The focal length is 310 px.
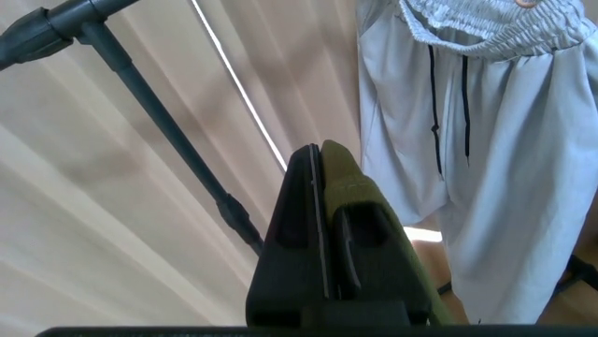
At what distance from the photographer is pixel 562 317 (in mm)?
869

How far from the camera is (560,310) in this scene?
88.6cm

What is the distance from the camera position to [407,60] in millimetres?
444
